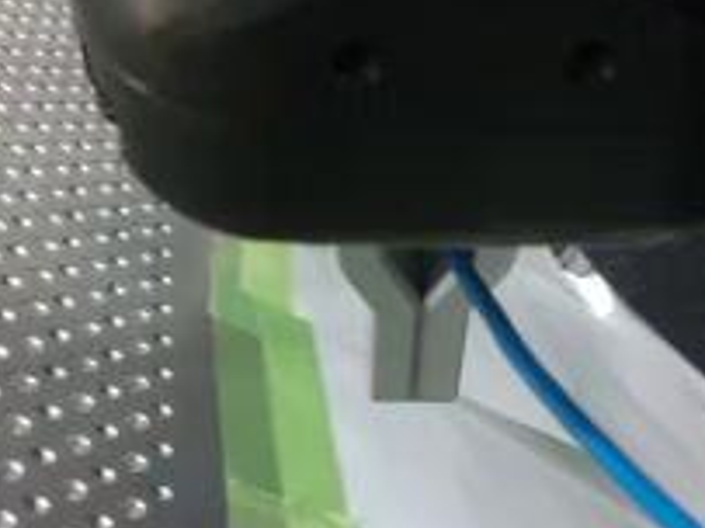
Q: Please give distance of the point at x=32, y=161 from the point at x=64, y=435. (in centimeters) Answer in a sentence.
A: The straight-line distance between the point at x=32, y=161 and the point at x=64, y=435 is 15.8 centimeters.
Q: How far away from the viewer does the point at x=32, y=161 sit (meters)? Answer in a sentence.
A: The estimated depth of the point at x=32, y=161 from the camera is 0.451 meters.
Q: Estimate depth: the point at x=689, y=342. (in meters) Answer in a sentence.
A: The point at x=689, y=342 appears at a camera distance of 0.761 meters.
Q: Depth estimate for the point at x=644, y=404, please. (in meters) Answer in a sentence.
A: The range from the camera to the point at x=644, y=404 is 0.668 meters.
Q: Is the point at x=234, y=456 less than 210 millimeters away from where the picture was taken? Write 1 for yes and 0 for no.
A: 0
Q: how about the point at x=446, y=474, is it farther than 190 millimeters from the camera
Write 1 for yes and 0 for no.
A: 1
